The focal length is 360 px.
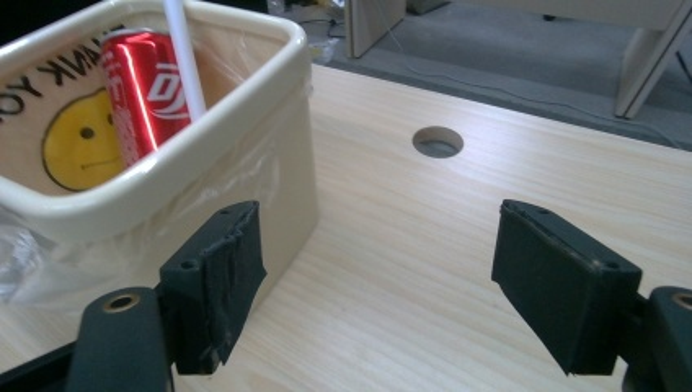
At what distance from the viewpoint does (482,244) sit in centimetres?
27.1

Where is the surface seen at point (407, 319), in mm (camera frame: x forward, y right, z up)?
(235, 41, -82)

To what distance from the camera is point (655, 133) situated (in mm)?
1324

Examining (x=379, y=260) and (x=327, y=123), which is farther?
(x=327, y=123)

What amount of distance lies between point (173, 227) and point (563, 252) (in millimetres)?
139

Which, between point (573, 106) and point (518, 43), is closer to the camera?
point (573, 106)

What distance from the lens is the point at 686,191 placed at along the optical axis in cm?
29.5

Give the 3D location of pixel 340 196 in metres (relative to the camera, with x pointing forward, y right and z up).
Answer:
(0.313, -0.004, -0.001)

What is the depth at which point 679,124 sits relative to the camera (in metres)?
1.347

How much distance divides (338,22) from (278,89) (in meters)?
2.185

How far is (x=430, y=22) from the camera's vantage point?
206.1 cm

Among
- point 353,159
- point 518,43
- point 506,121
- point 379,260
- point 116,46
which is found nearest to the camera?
point 116,46

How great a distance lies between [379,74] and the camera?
1696mm

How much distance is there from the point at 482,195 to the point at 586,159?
4.49 inches

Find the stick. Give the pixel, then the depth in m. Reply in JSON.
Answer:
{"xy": [183, 53], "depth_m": 0.218}

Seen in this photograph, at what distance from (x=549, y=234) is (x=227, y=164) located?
0.130 metres

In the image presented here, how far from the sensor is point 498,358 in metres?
0.216

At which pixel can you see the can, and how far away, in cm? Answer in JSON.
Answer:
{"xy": [134, 90], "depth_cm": 21.4}

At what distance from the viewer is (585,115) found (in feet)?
4.651
